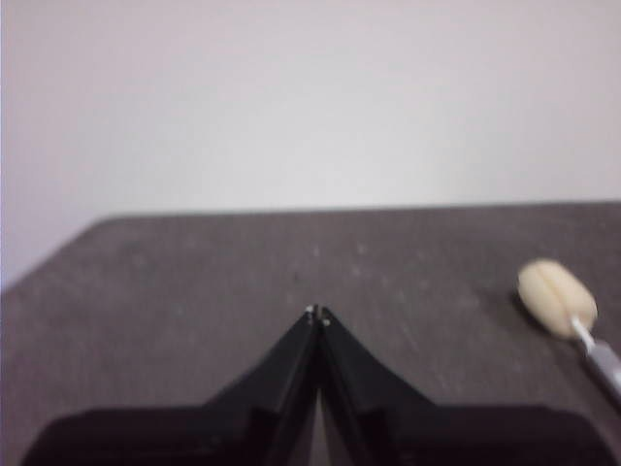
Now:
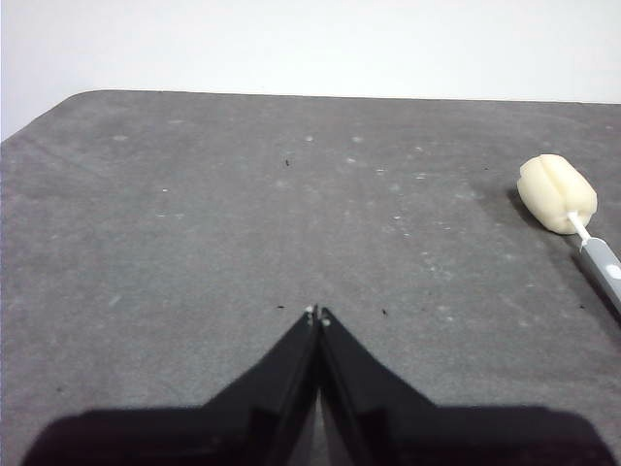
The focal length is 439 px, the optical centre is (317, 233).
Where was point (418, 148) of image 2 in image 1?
[420, 256]
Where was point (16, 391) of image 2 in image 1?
out of view
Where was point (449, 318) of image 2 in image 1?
hidden
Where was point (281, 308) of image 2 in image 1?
hidden
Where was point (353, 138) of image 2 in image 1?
[357, 250]
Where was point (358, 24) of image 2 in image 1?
[356, 148]
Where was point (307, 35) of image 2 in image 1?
[310, 159]
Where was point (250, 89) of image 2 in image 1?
[261, 208]
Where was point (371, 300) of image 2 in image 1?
hidden
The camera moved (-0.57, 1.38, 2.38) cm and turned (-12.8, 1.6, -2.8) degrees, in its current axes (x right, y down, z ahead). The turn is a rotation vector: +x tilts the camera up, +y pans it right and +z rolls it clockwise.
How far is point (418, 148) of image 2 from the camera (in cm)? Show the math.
Same point in image 1: (420, 256)
Lens distortion: small
With the camera's turn undone = (420, 256) rotated by (12.8, -1.6, 2.8) degrees = (409, 162)
Shift in y = 162 - 148 = 14 px
Pixels from centre = 162 - 233 = -71 px
Depth = (focal length · move down - pixels from centre · move ahead) / shift = (439 · 1.38 - (-71) · 2.38) / 14 = (605.82 - (-168.98)) / 14 = 774.8 / 14 = 55.3 cm
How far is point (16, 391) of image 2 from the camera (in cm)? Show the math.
Same point in image 1: out of view, so can't triangulate
Depth ≈ 23.9 cm
